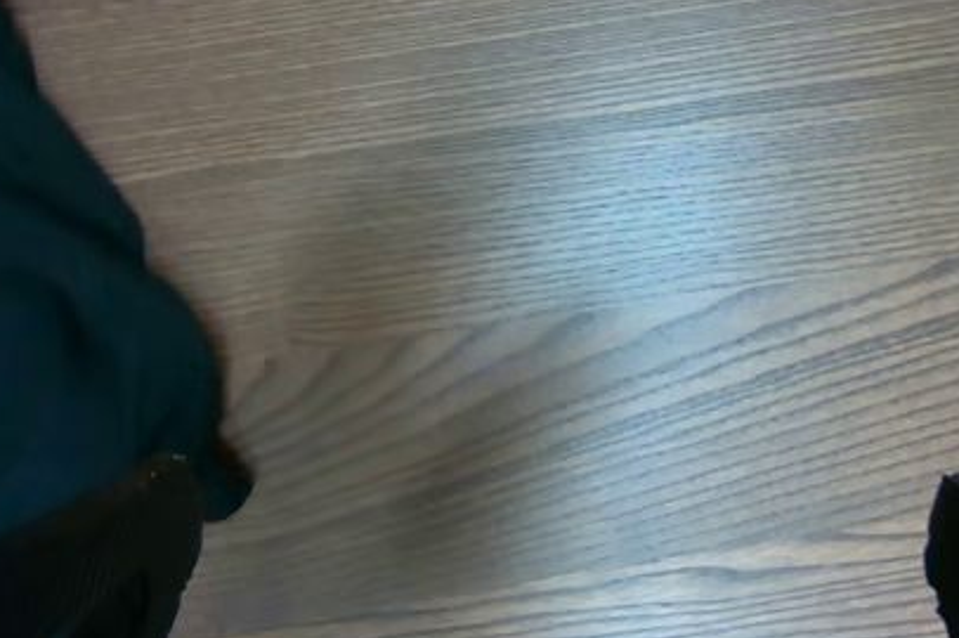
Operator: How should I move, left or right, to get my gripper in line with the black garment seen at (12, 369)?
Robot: Left
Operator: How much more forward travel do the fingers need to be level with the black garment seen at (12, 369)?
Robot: 18.4 cm
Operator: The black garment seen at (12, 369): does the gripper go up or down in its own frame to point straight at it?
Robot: Down
